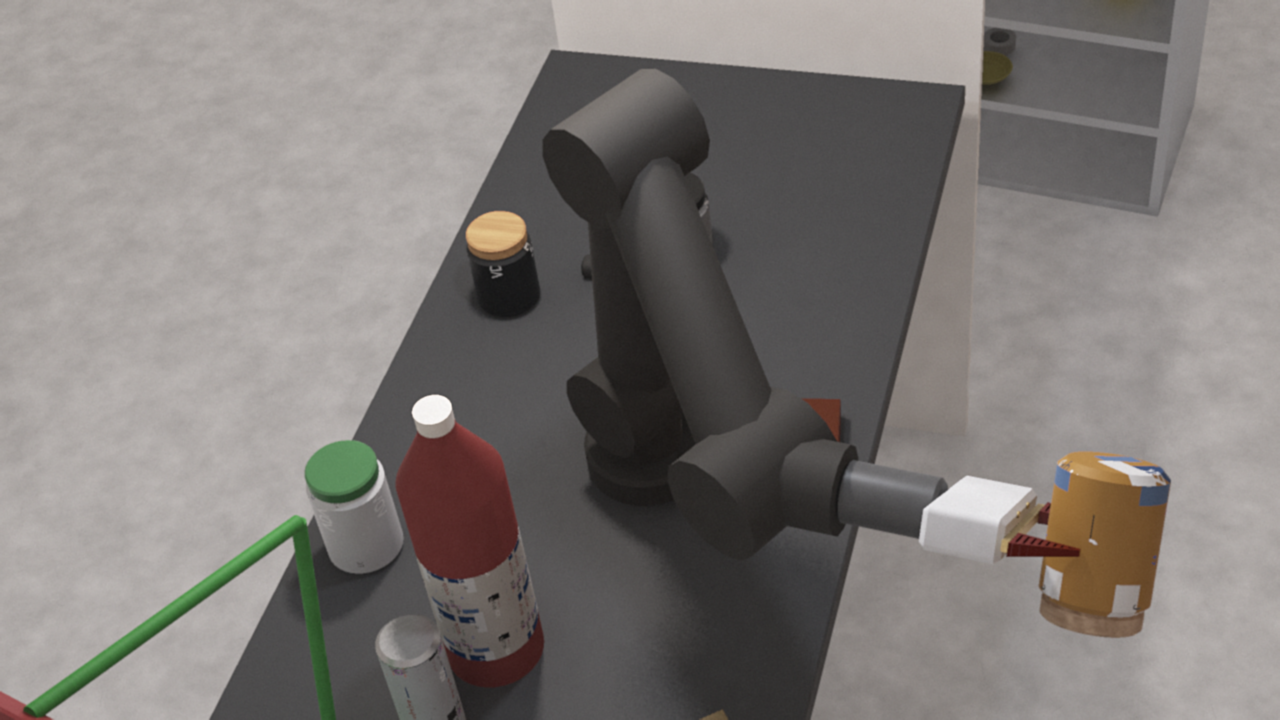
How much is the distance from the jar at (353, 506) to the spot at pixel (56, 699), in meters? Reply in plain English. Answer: Roughly 0.50 metres in a straight line.
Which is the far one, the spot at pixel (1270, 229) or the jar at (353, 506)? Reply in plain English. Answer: The farther one is the spot at pixel (1270, 229).
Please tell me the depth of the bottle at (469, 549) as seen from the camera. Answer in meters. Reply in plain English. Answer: Somewhere near 1.45 metres.
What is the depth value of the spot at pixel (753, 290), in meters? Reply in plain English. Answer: 1.90 metres, roughly.
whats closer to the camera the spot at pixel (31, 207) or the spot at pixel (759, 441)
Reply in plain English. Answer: The spot at pixel (759, 441) is closer to the camera.
